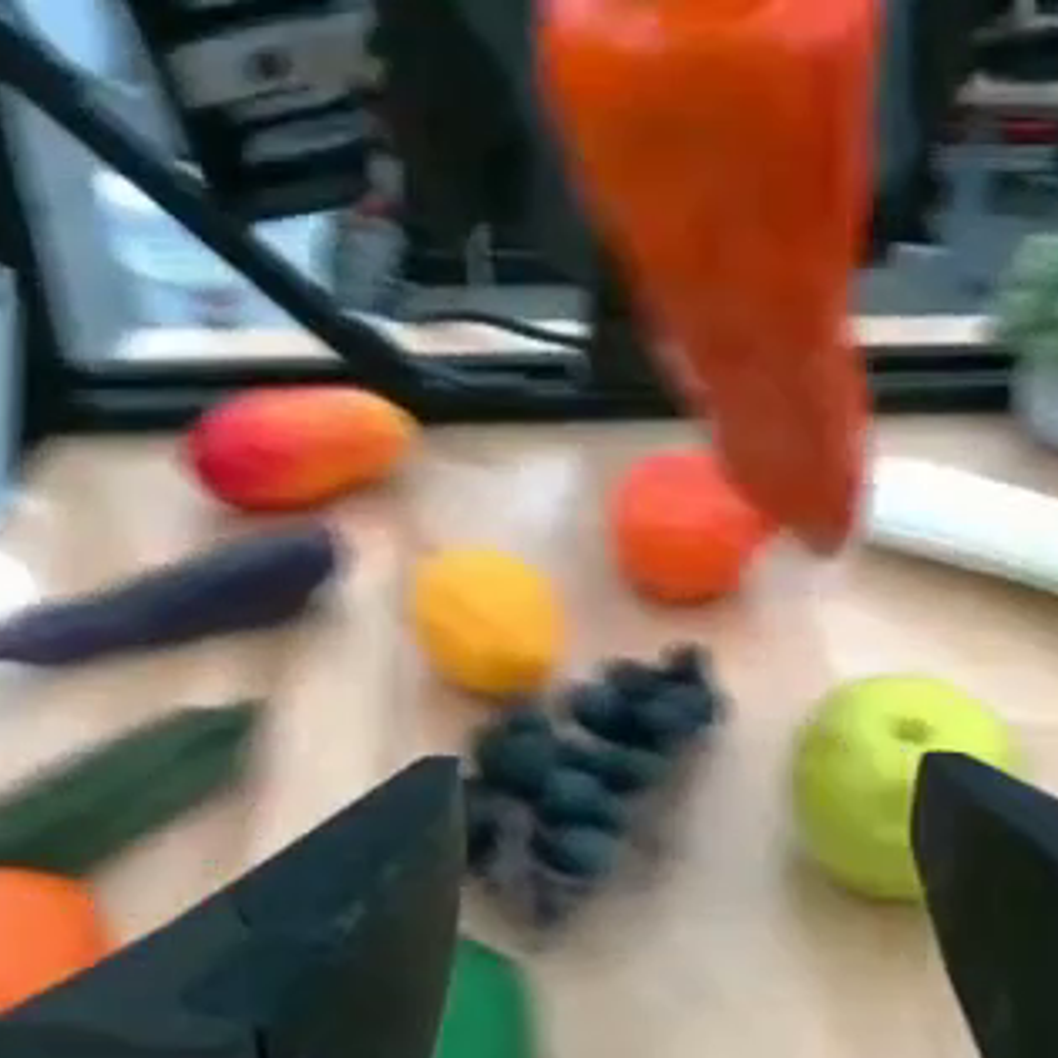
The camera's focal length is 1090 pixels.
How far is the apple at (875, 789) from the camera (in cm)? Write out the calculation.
Physical size ≈ 7.3 cm
Opposite edges: (821, 865), (951, 685)
Size in the image = √((951 - 821)² + (865 - 685)²) = 222 px
Depth = focal length · physical size / size in the image = 1090 · 7.3 / 222 = 35.8 cm
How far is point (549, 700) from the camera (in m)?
0.453
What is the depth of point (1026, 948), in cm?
8.3
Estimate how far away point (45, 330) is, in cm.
62.9
